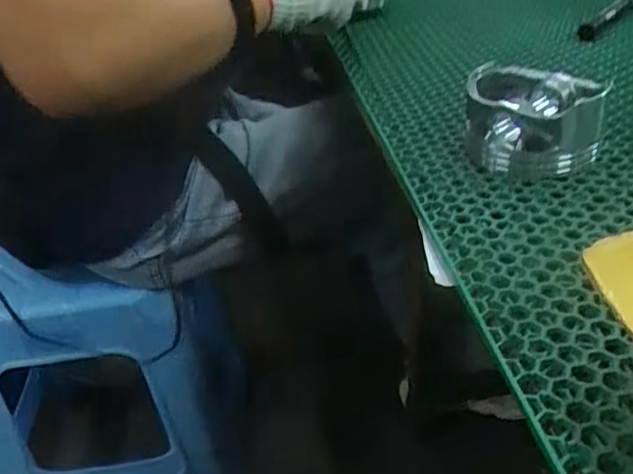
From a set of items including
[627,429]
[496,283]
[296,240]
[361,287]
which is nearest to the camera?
[627,429]

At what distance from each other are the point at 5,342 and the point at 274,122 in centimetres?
39.6

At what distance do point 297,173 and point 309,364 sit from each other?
1.413 ft

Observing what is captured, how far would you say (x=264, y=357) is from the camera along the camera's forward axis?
3.266ft

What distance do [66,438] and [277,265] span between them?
0.631 m

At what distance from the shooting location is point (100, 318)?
0.684 m

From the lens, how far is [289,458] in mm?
1044

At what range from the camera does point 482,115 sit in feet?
1.311

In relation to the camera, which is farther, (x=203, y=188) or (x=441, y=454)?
(x=441, y=454)

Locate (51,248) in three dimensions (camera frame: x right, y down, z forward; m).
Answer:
(-0.298, 0.012, 0.682)

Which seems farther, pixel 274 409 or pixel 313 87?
pixel 274 409

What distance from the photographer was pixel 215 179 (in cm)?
64.2

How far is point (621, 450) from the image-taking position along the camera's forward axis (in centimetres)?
22.2

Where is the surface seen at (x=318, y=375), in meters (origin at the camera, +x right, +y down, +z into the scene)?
(0.003, 0.232, 1.014)

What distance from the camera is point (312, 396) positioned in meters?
1.029

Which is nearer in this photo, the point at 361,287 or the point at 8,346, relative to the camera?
the point at 8,346

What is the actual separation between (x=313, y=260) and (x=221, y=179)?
24.4 centimetres

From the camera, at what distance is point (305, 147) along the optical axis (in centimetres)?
69.0

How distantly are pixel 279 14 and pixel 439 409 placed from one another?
726 mm

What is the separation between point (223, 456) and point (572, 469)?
2.697ft

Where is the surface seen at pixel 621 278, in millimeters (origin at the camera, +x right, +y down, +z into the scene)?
(242, 33, 482)

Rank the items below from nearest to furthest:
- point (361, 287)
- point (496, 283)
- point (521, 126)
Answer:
point (496, 283) < point (521, 126) < point (361, 287)

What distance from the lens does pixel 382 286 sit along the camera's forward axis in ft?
2.941
